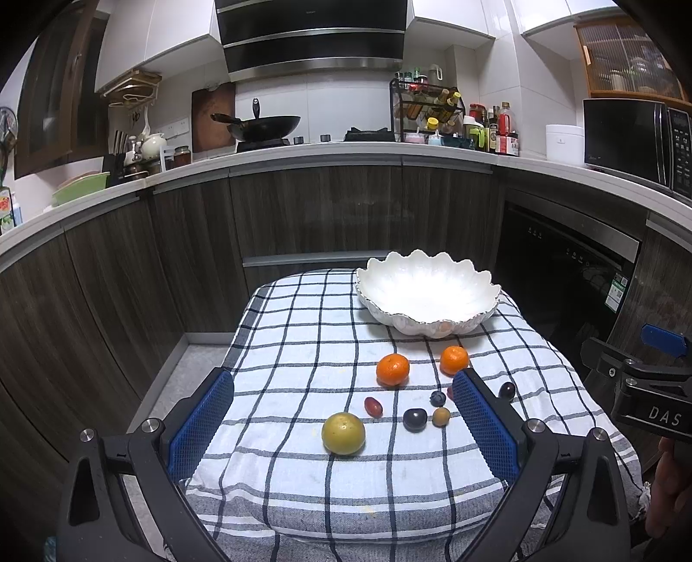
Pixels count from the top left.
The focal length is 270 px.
| the blueberry at column 438, row 398 camera range | 12.1 in |
| the red grape at column 373, row 407 depth (from camera) | 12.0 in |
| camera depth of the yellow-green round fruit at column 343, row 432 | 9.6 in |
| the wok at column 264, row 125 vs the white scalloped bowl at column 428, row 293 closest | The white scalloped bowl |
| far object pixel column 385, row 193 vs the checked cloth at column 303, row 346 | Pixel column 385, row 193 |
